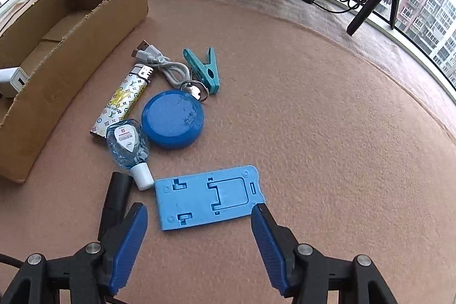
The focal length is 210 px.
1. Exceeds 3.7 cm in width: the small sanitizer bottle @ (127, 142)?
no
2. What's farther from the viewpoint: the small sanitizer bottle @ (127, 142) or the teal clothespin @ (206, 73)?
My answer is the teal clothespin.
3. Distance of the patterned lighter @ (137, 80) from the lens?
Somewhere near 16.4 cm.
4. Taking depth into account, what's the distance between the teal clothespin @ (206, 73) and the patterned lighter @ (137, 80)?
About 5.7 cm, straight-line.
